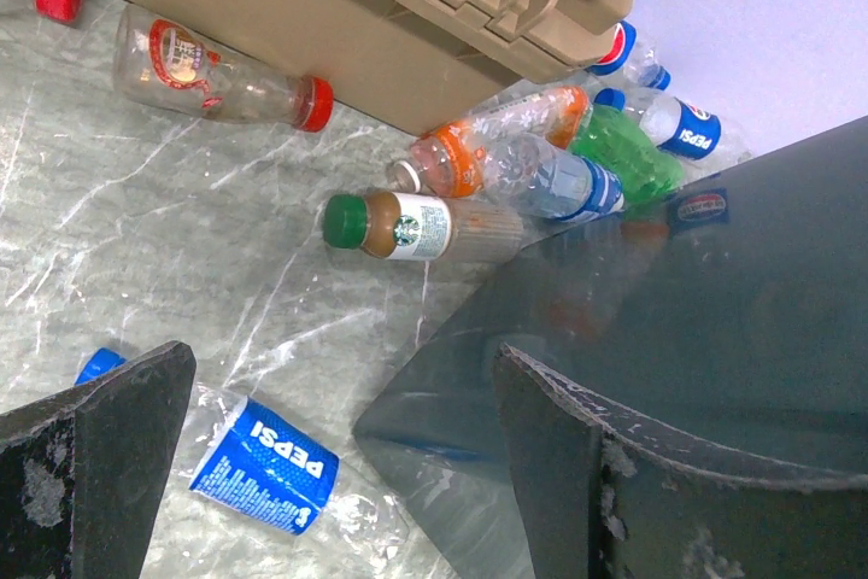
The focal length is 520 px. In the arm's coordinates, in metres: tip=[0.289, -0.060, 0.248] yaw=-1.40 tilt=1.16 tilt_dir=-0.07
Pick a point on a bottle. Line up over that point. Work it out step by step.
Bottle: at (183, 75)
Where the gripper would land: (183, 382)
Error right in the image ≈ -0.028 m
Error up in the image ≈ 0.185 m
Image right, in the arm's axes = (cos(yaw), sin(yaw)) = (cos(-1.40), sin(-1.40)) = (0.170, -0.985)
Image up, in the arm's axes = (-sin(yaw), cos(yaw)) = (0.985, 0.170)
Move = error right × image right + error up × image up = -0.028 × (0.170, -0.985) + 0.185 × (0.985, 0.170) = (0.177, 0.059) m
New position = tip + move = (0.289, -0.060) + (0.177, 0.059) = (0.466, -0.001) m
Length of the move = √(0.177² + 0.059²) = 0.187 m
Lined up before the move (within 0.02 m)? 0.187 ≥ 0.02, so no
